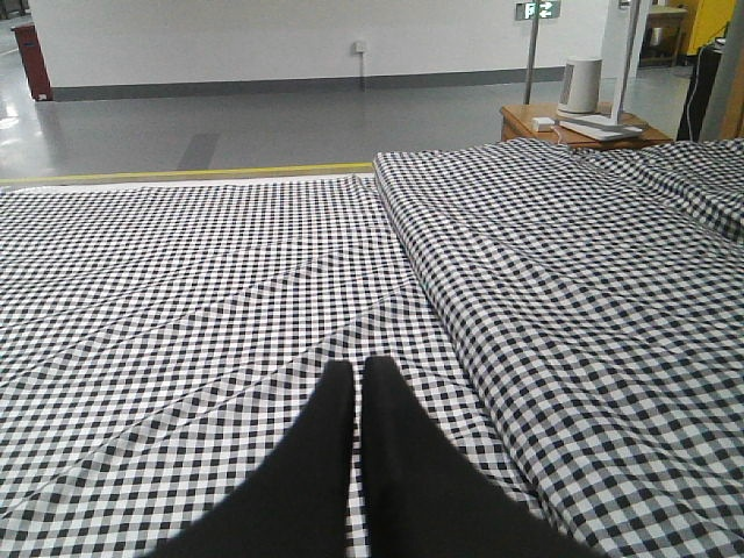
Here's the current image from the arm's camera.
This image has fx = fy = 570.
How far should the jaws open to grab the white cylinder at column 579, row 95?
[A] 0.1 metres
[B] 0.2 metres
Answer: [A] 0.1 metres
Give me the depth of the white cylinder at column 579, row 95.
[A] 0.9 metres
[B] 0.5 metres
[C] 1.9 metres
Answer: [C] 1.9 metres
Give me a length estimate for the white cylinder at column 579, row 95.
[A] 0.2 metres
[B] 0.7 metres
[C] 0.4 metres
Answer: [A] 0.2 metres
